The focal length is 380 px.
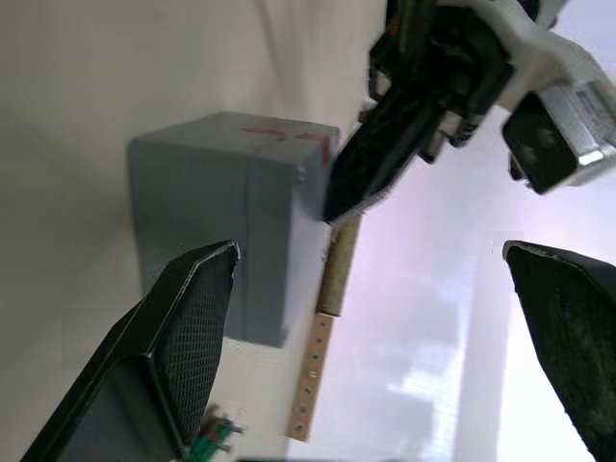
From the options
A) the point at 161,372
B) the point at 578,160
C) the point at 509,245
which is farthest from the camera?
the point at 578,160

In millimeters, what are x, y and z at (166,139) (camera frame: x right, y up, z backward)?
(-47, 30, -123)

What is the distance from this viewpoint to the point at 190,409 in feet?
0.228

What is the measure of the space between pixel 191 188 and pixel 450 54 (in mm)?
123

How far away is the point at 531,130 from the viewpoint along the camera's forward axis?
155mm

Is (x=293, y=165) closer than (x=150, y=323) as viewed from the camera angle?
No

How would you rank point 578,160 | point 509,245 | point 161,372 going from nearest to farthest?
point 161,372 → point 509,245 → point 578,160

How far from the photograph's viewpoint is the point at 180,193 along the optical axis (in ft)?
0.385

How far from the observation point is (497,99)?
158 millimetres

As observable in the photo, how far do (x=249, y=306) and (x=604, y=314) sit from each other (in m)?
0.106

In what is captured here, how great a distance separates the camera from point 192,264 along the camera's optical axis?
0.250 ft

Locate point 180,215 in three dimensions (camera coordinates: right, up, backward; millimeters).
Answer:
(-41, 4, -120)

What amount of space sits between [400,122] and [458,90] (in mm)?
28

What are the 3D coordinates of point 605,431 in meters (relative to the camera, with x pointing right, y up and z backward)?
(0.051, -0.035, -0.063)

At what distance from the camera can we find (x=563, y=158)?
0.483ft

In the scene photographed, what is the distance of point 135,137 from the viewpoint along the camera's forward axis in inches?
5.06

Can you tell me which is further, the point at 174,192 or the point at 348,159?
the point at 348,159

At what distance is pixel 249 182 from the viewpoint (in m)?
0.111

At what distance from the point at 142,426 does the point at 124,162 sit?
9.2 centimetres

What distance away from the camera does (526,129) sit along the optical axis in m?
0.156

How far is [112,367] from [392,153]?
0.138m

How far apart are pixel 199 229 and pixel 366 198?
7.8 centimetres
